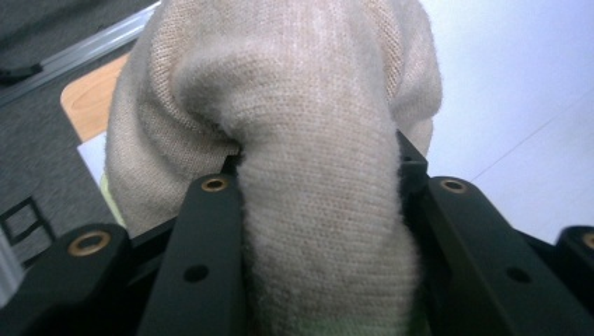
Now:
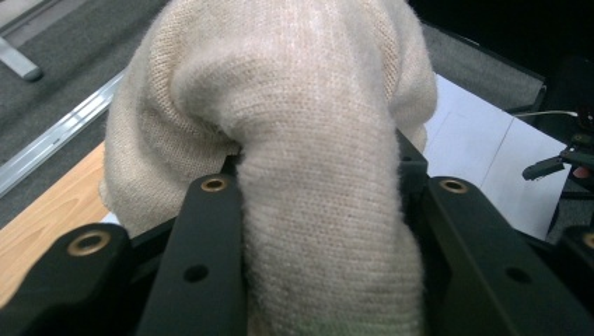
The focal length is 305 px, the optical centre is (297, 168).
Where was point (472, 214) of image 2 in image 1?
on the gripper
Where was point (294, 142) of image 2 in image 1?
moved
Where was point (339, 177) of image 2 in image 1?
moved
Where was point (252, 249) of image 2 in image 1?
moved
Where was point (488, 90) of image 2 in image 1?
out of view
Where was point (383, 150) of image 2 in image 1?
moved
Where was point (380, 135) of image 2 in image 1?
moved
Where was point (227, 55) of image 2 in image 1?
moved
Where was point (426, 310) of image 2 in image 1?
on the gripper
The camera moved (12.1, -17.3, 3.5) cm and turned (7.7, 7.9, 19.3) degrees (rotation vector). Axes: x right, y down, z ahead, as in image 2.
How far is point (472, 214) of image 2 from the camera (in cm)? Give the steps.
In image 1: it moves with the camera, so can't triangulate
Depth: about 6.8 cm
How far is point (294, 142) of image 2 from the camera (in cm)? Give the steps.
In image 1: it moved, so can't triangulate
Depth: about 6.6 cm
